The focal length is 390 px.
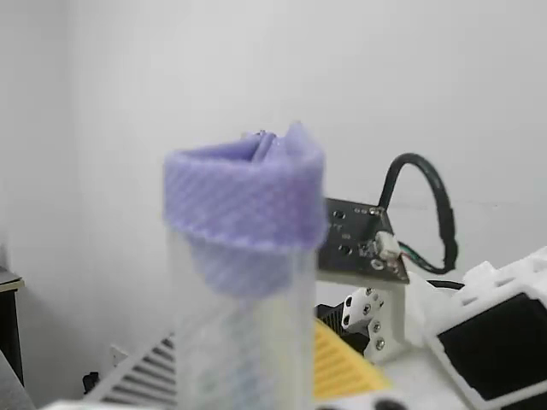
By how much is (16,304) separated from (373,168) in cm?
144.9

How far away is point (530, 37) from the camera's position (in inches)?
21.75

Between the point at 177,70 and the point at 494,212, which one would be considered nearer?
the point at 494,212

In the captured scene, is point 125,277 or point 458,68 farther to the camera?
point 125,277

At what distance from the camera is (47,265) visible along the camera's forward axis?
1582 mm

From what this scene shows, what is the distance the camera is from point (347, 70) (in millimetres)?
765

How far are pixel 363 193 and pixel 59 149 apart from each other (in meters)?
1.363

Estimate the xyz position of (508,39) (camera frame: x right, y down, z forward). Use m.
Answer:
(0.361, -0.239, 0.571)

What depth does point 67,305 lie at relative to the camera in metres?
1.605

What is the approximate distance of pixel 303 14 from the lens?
82.7cm

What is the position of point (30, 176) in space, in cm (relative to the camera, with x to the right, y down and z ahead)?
(-93.6, -10.3, 156.4)

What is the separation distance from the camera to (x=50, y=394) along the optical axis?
61.27 inches

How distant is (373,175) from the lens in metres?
0.745

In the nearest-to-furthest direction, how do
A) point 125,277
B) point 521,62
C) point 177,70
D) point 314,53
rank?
point 521,62, point 314,53, point 177,70, point 125,277

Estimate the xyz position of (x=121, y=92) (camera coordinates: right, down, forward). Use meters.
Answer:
(-0.519, -0.400, 1.424)

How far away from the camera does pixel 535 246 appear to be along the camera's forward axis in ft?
1.862

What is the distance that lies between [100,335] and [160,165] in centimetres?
86.3

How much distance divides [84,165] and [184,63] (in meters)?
0.797

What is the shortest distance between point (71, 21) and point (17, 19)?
0.197m

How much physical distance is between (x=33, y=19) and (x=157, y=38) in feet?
2.276

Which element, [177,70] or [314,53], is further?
[177,70]

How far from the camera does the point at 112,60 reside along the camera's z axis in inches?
57.19

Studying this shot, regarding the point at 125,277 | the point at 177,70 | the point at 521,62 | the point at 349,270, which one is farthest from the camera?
the point at 125,277
